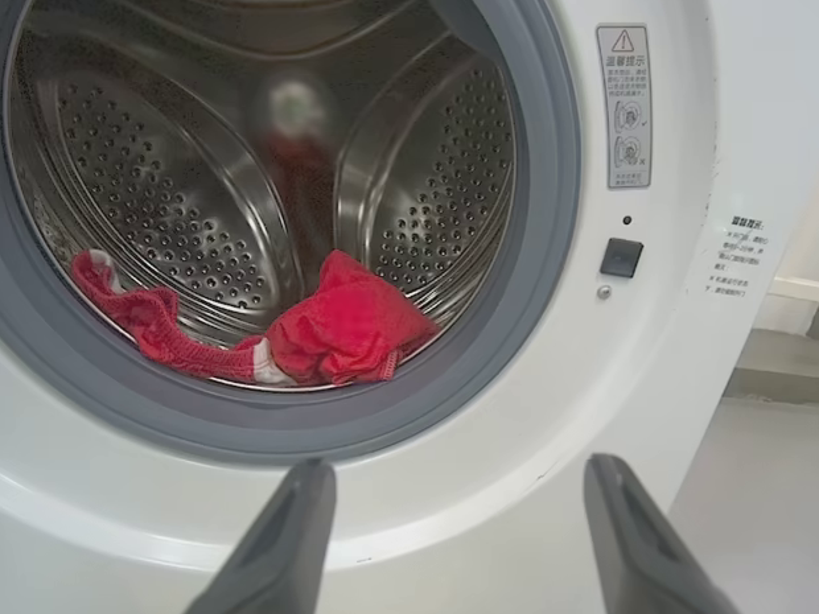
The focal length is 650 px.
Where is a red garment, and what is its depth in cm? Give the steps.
Pixel: (342, 337)
Edges: (310, 383), (390, 284)
Apparent size = √((390 − 310)² + (383 − 284)²) = 127 px
Real size ≈ 9.3 cm
Depth = focal length × real size ÷ apparent size = 650 × 9.3 ÷ 127 = 47.6 cm
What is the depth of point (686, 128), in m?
0.34
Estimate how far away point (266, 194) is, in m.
0.64
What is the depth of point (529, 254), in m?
0.37
